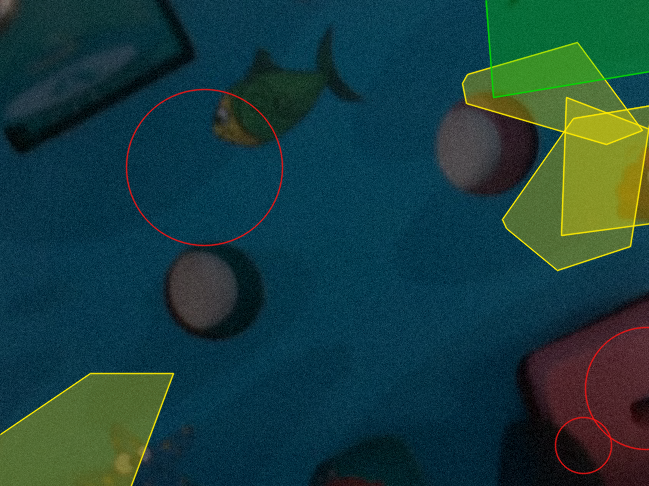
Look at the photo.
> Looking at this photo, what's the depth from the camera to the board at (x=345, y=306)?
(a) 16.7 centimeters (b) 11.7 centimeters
(b)
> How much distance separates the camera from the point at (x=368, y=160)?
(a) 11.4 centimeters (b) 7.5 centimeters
(a)
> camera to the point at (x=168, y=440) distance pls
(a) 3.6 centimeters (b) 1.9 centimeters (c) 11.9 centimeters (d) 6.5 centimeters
(c)
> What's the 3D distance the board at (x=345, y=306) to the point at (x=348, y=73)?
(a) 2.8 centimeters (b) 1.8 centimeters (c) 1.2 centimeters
(a)
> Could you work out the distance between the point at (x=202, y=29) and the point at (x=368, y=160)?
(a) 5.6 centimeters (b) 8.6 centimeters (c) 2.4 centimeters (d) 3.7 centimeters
(c)
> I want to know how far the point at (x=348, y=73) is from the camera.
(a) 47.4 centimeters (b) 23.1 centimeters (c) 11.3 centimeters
(c)
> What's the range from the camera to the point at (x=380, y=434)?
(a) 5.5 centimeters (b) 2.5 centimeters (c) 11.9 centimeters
(c)
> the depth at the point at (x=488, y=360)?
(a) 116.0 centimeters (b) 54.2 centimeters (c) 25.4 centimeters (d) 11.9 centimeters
(d)
